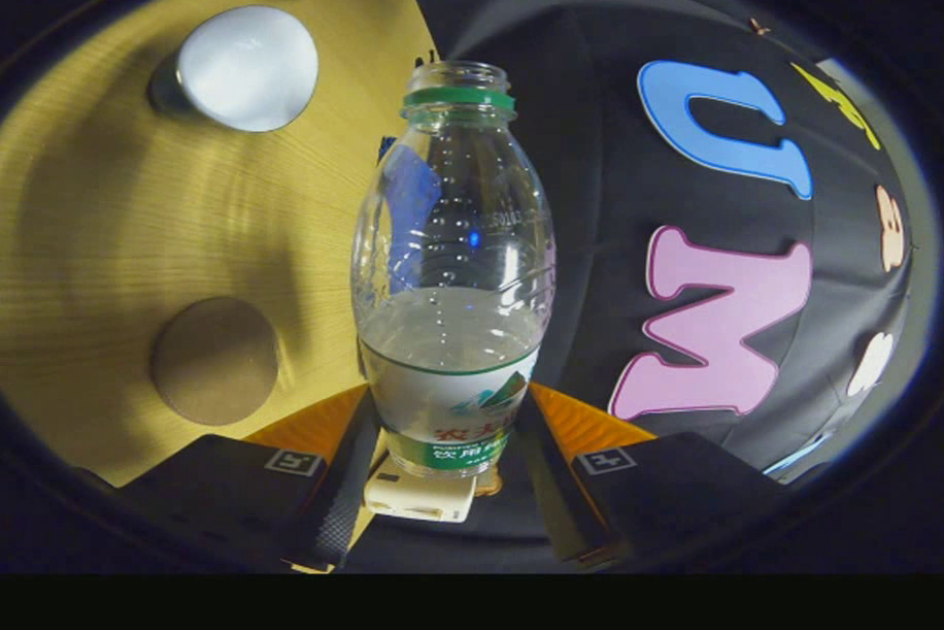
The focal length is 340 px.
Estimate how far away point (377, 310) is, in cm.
9.9
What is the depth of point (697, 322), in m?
0.41
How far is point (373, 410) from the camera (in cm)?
13.3
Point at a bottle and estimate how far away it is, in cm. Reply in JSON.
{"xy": [451, 275], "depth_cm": 8.8}
